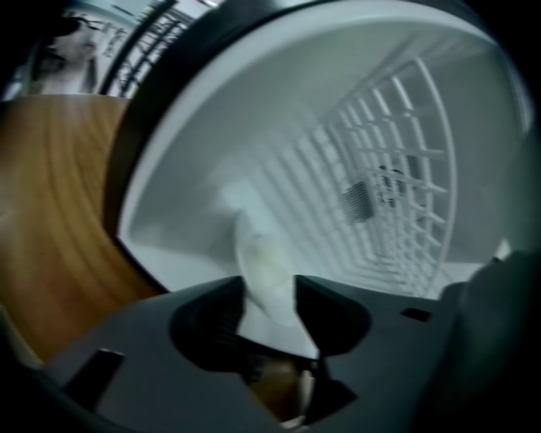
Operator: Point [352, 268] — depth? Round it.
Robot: 30 centimeters
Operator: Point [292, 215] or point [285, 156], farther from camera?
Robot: point [292, 215]
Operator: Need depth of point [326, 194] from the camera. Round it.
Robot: 23 centimeters
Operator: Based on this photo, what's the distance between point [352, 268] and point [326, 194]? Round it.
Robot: 22 centimeters
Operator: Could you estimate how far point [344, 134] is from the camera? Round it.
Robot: 18 centimeters
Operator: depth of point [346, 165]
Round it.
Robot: 20 centimeters
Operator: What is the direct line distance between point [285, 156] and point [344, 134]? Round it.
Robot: 11 centimeters
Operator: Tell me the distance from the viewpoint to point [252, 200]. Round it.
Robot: 24 centimeters
